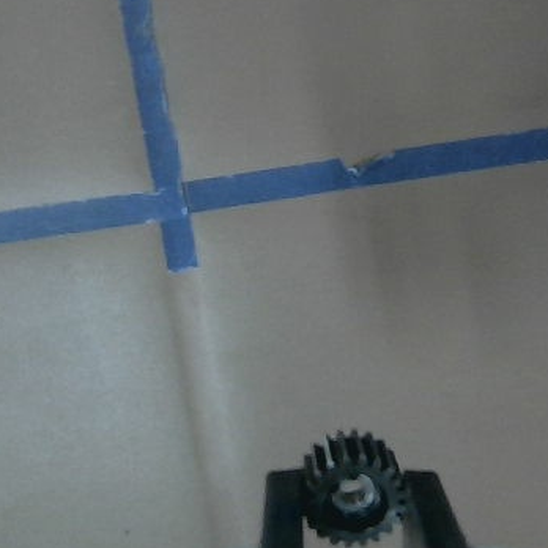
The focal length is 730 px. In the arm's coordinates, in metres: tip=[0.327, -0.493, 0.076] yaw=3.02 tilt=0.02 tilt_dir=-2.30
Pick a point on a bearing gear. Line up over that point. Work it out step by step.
Bearing gear: pixel (348, 484)
Spot straight below the gripper: (351, 517)
Offset right in the picture: about -0.001 m
Offset up in the picture: about 0.011 m
Picture right, in the arm's axes = (cos(yaw), sin(yaw)) = (cos(3.02), sin(3.02)) = (-0.993, 0.121)
Picture up, in the arm's axes = (-sin(yaw), cos(yaw)) = (-0.121, -0.993)
Move = offset right * picture right + offset up * picture up = -0.001 * (-0.993, 0.121) + 0.011 * (-0.121, -0.993) = (0.000, -0.011) m
Goal = tip + move = (0.327, -0.493) + (0.000, -0.011) = (0.327, -0.504) m
Distance to move = sqrt(0.000^2 + (-0.011)^2) = 0.011 m
Lined up to begin with (within 0.02 m)? 0.011 < 0.02, so yes
